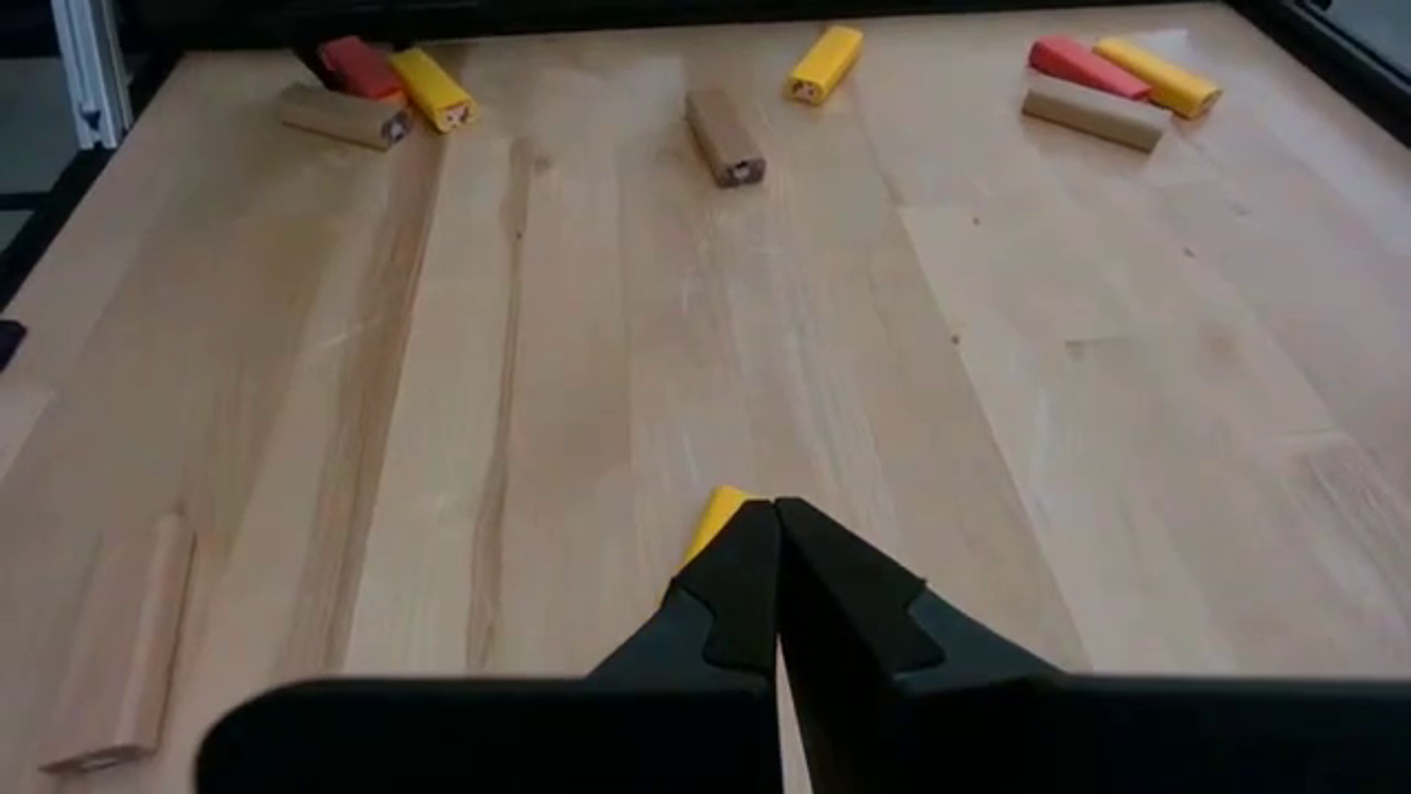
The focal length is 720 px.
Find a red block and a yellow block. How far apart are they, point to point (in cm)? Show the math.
Red block: at (1061, 56), depth ≈ 42.7 cm
Yellow block: at (1182, 91), depth ≈ 40.4 cm
Difference across the image ≈ 6.6 cm
Depth difference = 42.7 − 40.4 = 2.3 cm
Straight-line distance = √(difference across the image² + depth difference²) = √(6.6² + 2.3²) = 7.0 cm
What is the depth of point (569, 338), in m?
0.30
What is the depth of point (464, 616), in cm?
23.0
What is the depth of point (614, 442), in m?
0.27
